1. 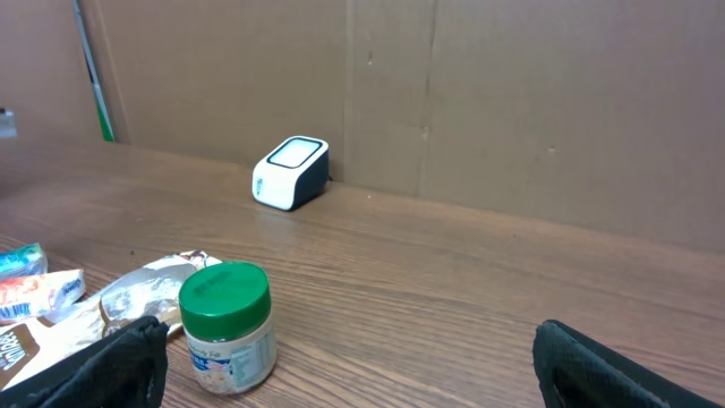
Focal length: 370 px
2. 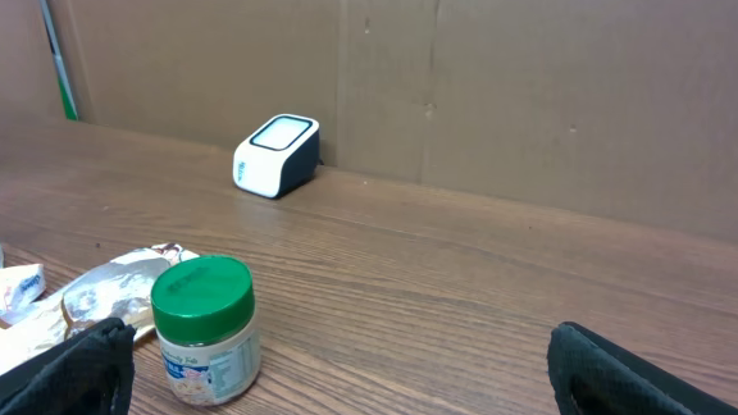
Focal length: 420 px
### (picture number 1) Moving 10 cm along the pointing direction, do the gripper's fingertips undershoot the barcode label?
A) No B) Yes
B

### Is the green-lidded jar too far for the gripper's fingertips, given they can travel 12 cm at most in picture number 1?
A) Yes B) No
A

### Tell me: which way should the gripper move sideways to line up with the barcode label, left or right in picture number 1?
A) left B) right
A

